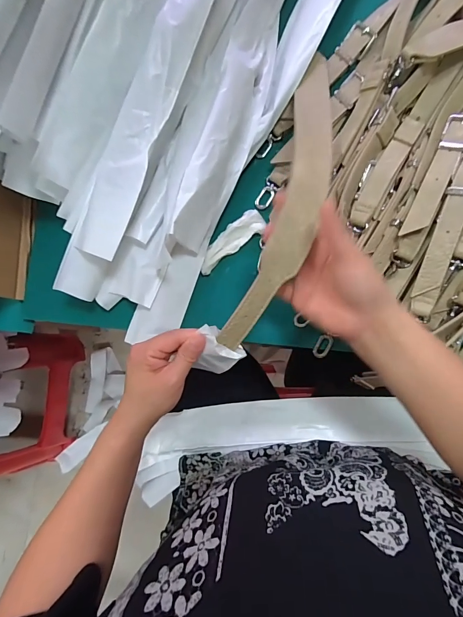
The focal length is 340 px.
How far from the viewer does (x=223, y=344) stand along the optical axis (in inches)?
12.91

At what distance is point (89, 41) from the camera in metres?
0.330

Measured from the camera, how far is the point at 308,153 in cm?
31.1

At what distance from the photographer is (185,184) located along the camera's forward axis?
1.162ft

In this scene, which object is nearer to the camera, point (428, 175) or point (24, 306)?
point (428, 175)

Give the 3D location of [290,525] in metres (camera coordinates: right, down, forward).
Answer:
(0.039, 0.144, 0.221)

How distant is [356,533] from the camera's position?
20.9 centimetres

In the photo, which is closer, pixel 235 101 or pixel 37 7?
pixel 37 7

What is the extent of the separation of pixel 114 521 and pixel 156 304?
0.226m

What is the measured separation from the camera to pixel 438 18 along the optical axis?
1.271 feet

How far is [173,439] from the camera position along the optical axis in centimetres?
49.4

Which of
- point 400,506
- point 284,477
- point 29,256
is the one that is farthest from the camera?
point 29,256

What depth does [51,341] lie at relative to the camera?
3.314 feet

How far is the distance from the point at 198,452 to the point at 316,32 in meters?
0.562

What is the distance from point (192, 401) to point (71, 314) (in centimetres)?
24.4

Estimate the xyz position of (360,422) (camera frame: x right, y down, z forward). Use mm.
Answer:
(210, 185, 538)

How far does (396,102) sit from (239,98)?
0.191 m

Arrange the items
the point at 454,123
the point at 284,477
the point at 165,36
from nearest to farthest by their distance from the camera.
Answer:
the point at 284,477, the point at 165,36, the point at 454,123

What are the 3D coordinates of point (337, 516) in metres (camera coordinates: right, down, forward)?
(0.071, 0.140, 0.222)

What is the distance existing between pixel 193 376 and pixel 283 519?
0.364 m

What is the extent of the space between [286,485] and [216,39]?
459 mm

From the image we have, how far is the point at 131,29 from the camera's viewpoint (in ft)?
1.114
